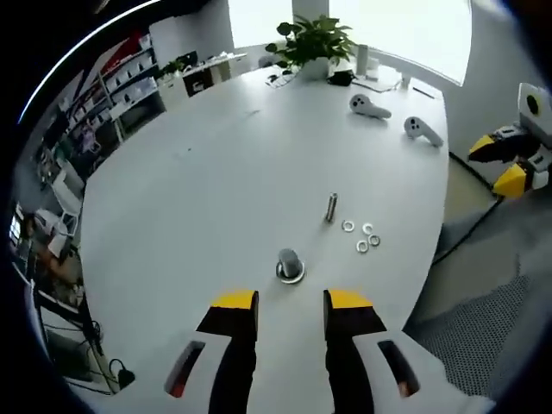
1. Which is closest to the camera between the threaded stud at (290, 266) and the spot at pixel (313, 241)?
The threaded stud at (290, 266).
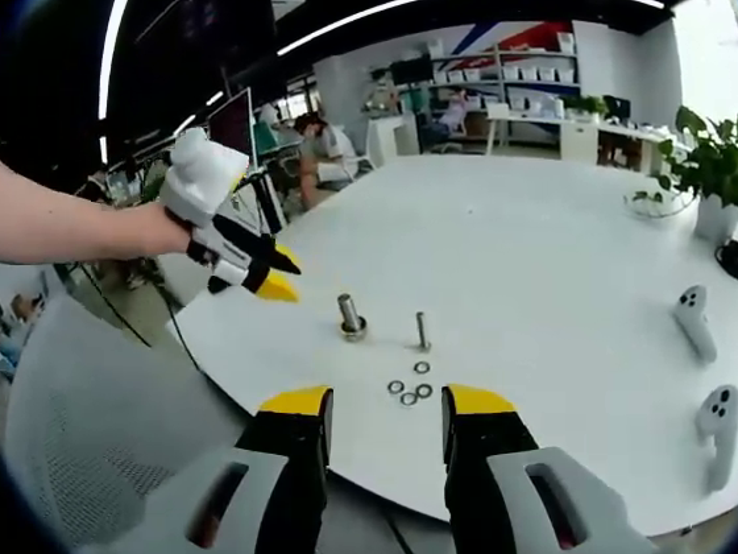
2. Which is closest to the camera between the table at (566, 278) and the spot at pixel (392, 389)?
The spot at pixel (392, 389).
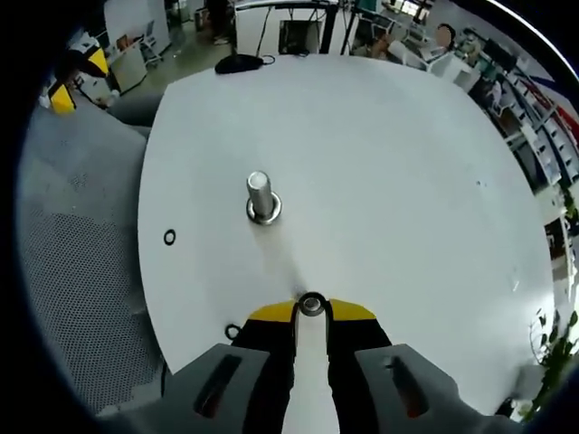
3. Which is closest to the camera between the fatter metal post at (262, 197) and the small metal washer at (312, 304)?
The small metal washer.
